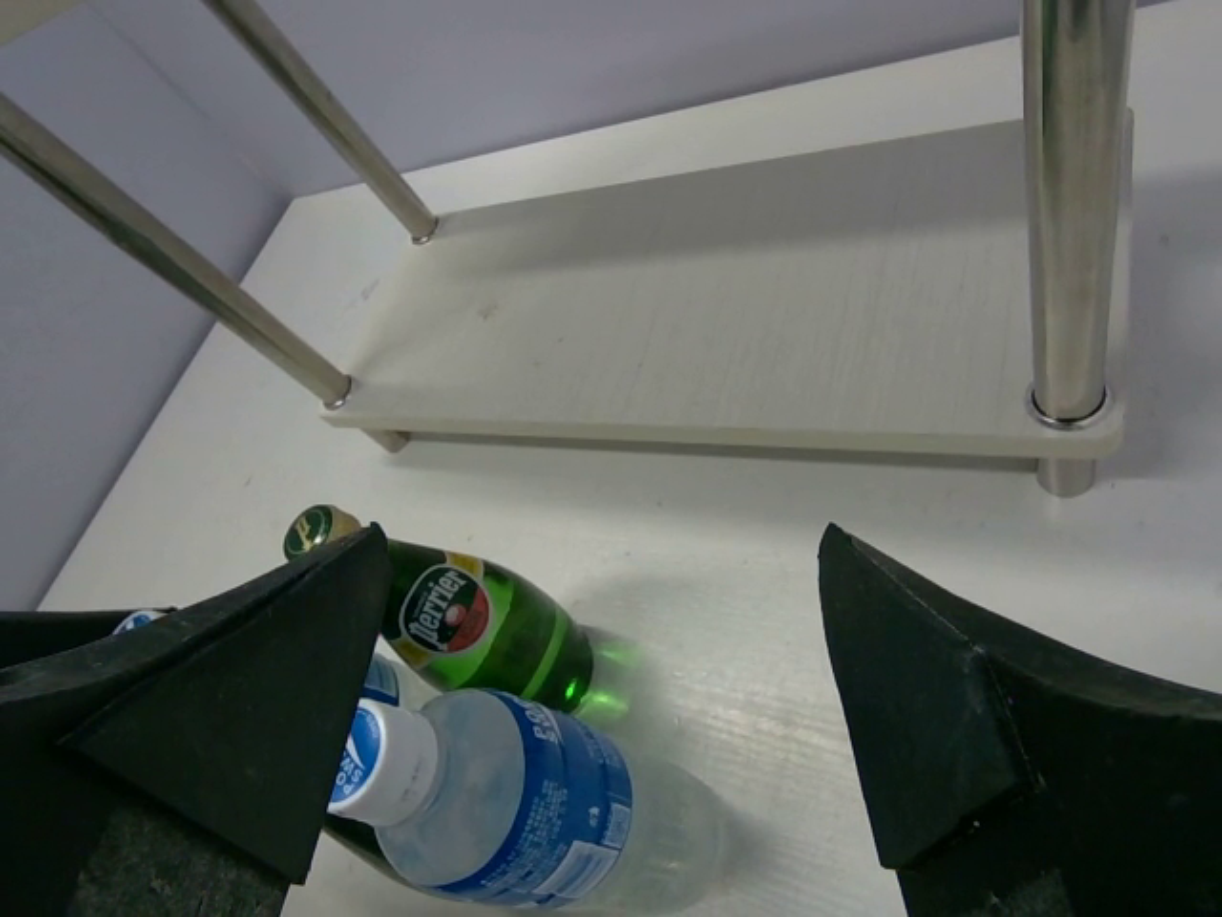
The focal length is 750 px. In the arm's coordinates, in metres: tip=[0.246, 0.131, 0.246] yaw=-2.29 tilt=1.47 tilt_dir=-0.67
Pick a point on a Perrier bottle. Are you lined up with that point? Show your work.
Perrier bottle: pixel (464, 619)
Going straight down, the gripper lands at: (867, 768)
Error right in the image ≈ -0.141 m
Error up in the image ≈ 0.055 m
Image right, in the arm's axes = (cos(yaw), sin(yaw)) = (cos(-2.29), sin(-2.29)) = (-0.659, -0.752)
Image up, in the arm's axes = (-sin(yaw), cos(yaw)) = (0.752, -0.659)
Move = error right × image right + error up × image up = -0.141 × (-0.659, -0.752) + 0.055 × (0.752, -0.659) = (0.134, 0.070) m
New position = tip + move = (0.246, 0.131) + (0.134, 0.070) = (0.380, 0.201) m
Distance to move = √(0.134² + 0.070²) = 0.151 m
Lined up (within 0.02 m)? 0.151 ≥ 0.02, so no
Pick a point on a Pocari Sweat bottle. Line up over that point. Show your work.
Pocari Sweat bottle: pixel (499, 803)
Going straight down, the gripper lands at: (867, 768)
Error right in the image ≈ -0.075 m
Error up in the image ≈ -0.031 m
Image right, in the arm's axes = (cos(yaw), sin(yaw)) = (cos(-2.29), sin(-2.29)) = (-0.659, -0.752)
Image up, in the arm's axes = (-sin(yaw), cos(yaw)) = (0.752, -0.659)
Move = error right × image right + error up × image up = -0.075 × (-0.659, -0.752) + (-0.031) × (0.752, -0.659) = (0.026, 0.077) m
New position = tip + move = (0.246, 0.131) + (0.026, 0.077) = (0.272, 0.208) m
Distance to move = √(0.026² + 0.077²) = 0.081 m
Lined up already (within 0.02 m)? 0.081 ≥ 0.02, so no
